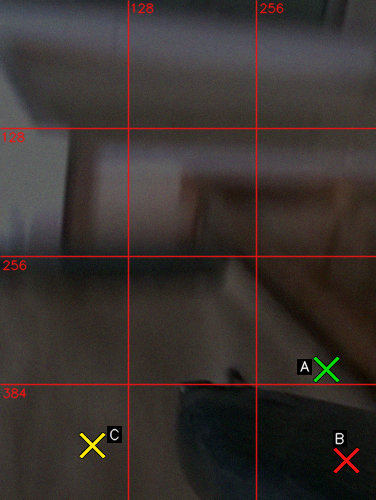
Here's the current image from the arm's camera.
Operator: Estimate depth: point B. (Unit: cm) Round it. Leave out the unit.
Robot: 7
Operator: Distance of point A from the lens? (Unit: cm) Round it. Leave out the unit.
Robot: 43
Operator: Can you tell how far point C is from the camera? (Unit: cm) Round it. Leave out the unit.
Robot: 34
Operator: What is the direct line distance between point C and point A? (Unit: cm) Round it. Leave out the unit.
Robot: 16
